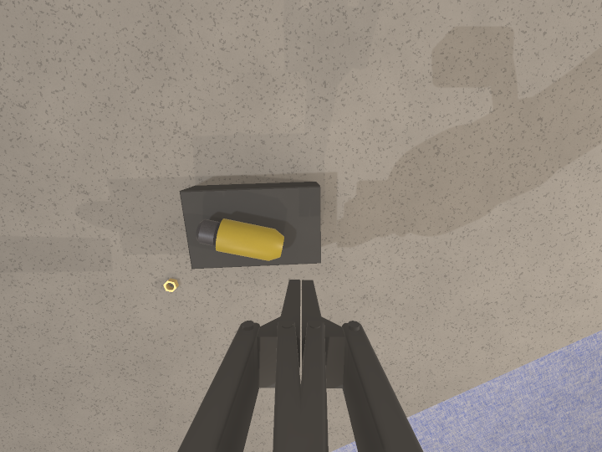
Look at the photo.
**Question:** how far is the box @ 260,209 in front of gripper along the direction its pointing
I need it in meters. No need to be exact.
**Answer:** 0.04m

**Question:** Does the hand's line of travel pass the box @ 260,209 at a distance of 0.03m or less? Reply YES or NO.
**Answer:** NO

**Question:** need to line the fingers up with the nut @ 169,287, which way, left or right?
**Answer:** left

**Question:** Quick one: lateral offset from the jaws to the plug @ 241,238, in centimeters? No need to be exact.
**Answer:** left: 4cm

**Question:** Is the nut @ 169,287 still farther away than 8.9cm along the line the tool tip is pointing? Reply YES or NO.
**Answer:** NO

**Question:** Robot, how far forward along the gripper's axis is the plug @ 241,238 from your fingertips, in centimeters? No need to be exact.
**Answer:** 2cm

